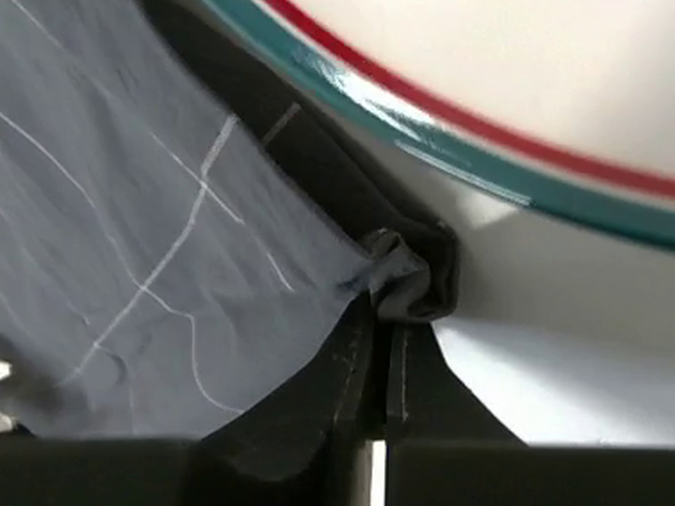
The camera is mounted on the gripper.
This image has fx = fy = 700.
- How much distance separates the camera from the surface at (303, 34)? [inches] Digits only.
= 3.6
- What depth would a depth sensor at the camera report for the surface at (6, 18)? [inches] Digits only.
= 7.4
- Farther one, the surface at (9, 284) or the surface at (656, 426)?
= surface at (9, 284)
